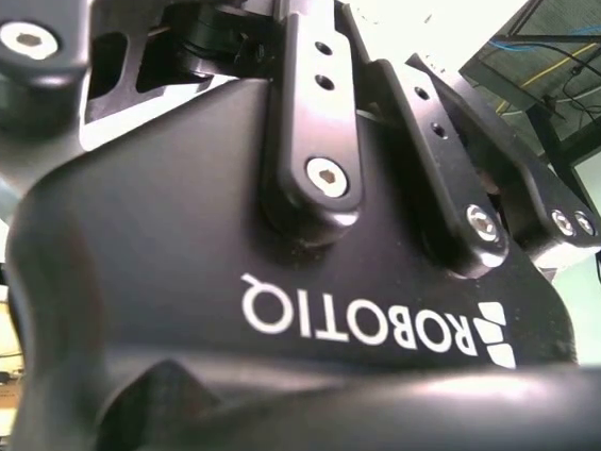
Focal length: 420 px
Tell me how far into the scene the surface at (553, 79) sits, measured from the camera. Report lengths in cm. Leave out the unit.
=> 118.9
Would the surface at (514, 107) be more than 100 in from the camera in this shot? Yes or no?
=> No
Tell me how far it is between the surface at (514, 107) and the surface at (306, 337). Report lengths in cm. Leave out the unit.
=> 143.4
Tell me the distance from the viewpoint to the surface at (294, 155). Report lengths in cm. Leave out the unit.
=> 7.7
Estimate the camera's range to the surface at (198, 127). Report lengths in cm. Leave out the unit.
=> 8.2
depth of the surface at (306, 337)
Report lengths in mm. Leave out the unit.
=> 66
